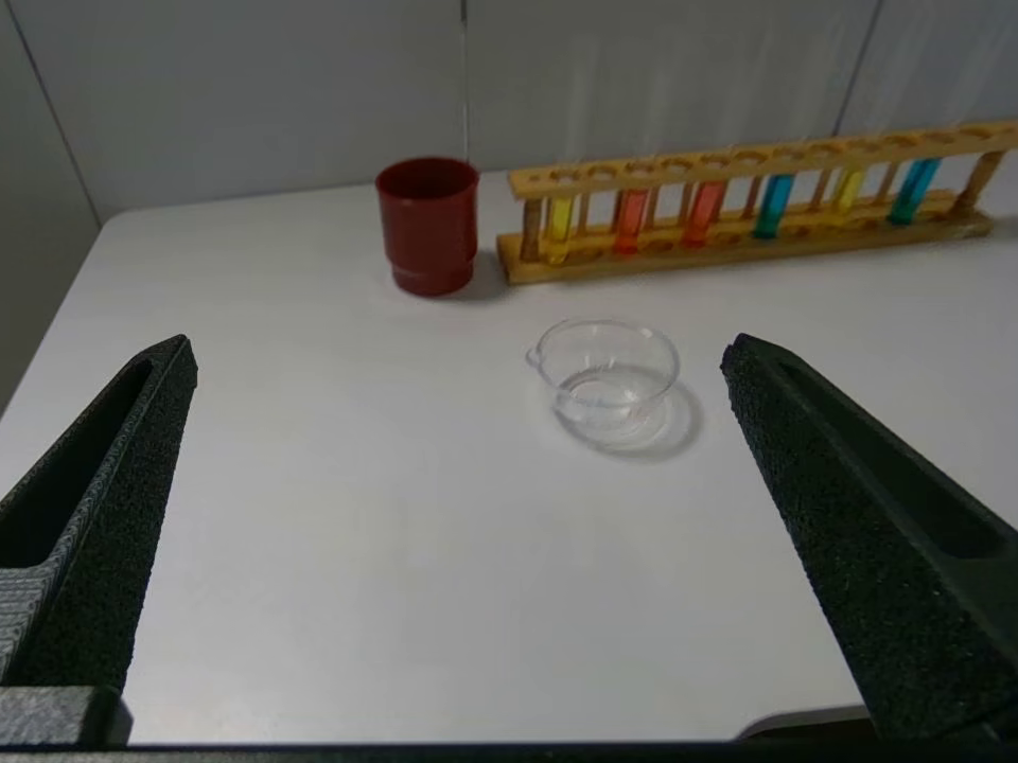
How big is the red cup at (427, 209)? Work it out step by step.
Actual size ≈ 11.4 cm
Endpoints: (427, 158), (427, 295)
Size in the image = 295 − 158 = 137 px
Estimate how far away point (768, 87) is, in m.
0.691
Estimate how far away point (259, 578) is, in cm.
37.6
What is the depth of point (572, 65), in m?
0.667
